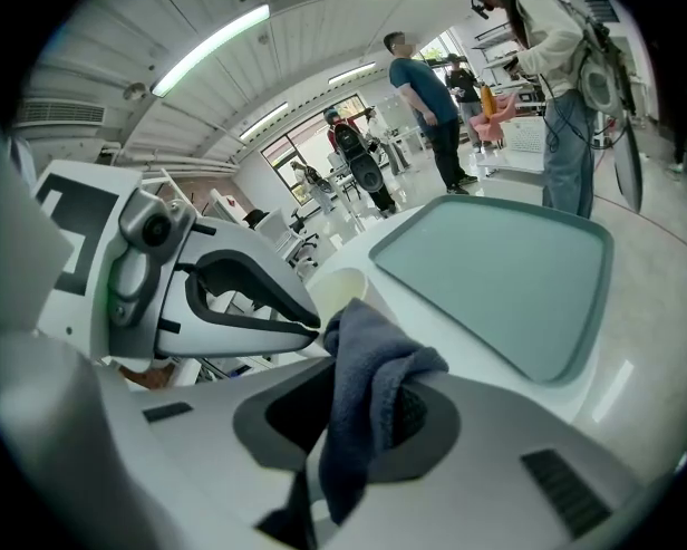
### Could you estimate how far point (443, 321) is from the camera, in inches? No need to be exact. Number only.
7

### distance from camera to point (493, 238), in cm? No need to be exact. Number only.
19

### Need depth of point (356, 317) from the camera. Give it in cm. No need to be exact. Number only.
11

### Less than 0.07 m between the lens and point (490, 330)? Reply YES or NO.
NO.

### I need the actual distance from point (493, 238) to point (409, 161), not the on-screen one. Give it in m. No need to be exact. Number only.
3.84

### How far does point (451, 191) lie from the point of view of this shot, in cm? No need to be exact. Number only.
148

